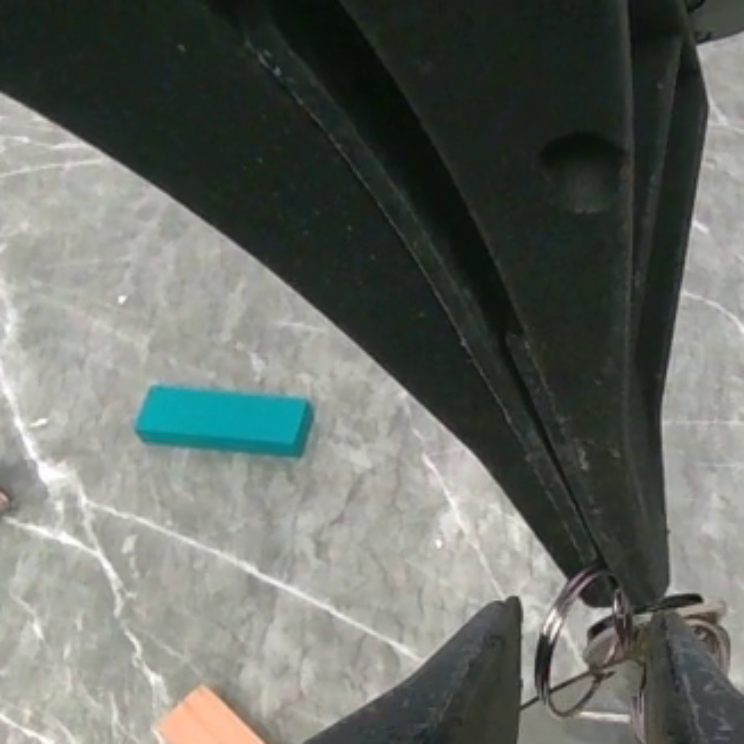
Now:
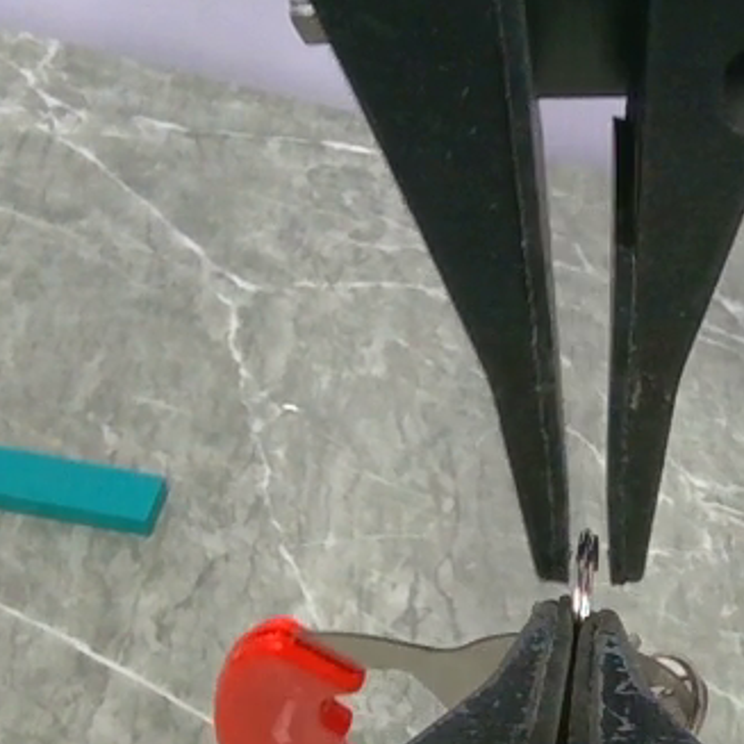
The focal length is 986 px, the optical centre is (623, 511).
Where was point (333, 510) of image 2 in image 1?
hidden
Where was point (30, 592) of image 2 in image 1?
[201, 521]
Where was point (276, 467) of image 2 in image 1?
hidden
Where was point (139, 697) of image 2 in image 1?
[305, 613]
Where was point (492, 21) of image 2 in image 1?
moved
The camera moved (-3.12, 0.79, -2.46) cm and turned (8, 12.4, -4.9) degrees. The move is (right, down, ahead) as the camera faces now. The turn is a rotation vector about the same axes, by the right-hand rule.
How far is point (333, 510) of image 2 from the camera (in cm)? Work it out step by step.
Match in image 1: hidden, so can't triangulate
Depth by eye ~ 47.0 cm
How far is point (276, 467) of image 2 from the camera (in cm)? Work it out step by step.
Match in image 1: hidden, so can't triangulate
Depth by eye ~ 47.5 cm
